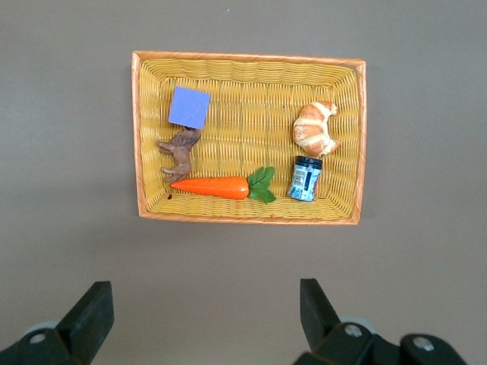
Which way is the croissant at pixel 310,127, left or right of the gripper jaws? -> right
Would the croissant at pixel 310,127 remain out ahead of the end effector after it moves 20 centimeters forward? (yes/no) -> Yes
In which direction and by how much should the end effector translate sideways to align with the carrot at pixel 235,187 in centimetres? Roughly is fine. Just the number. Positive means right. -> 3
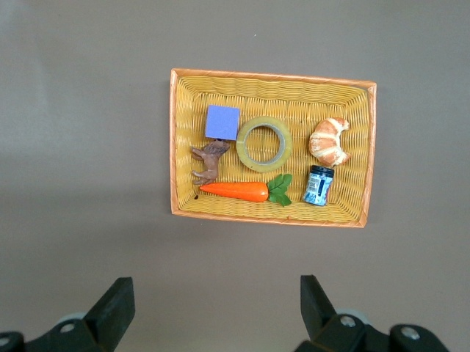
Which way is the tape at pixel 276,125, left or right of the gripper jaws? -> right
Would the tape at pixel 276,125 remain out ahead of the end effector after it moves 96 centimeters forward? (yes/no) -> No
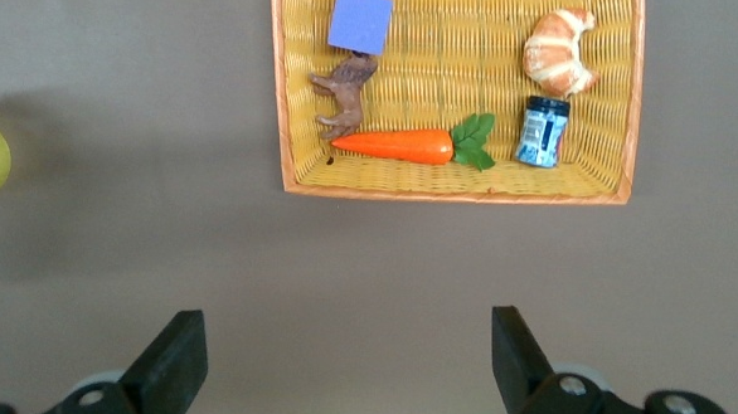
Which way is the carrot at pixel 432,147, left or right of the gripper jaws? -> right
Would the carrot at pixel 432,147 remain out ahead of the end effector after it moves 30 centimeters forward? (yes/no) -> Yes
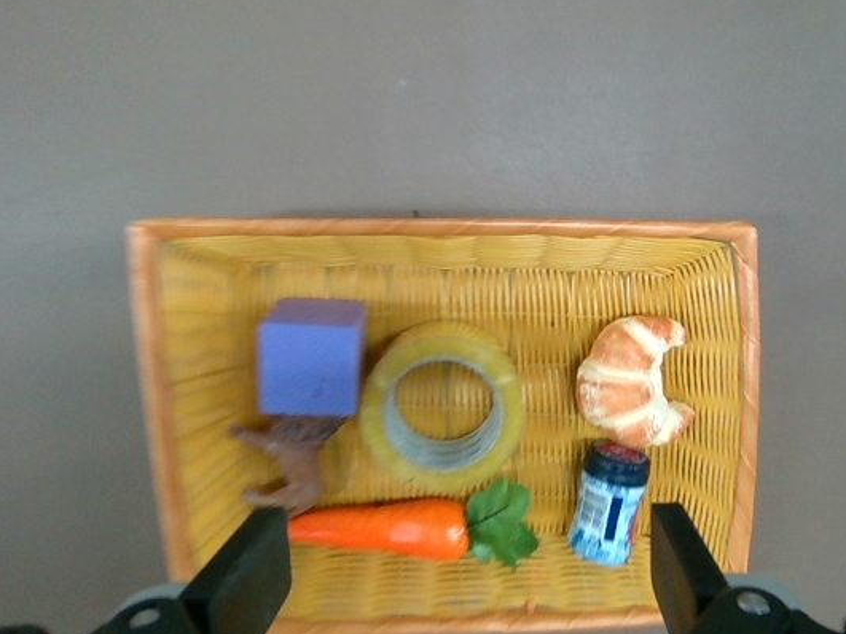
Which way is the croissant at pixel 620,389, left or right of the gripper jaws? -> right
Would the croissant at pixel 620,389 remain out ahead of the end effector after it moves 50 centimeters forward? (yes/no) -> No
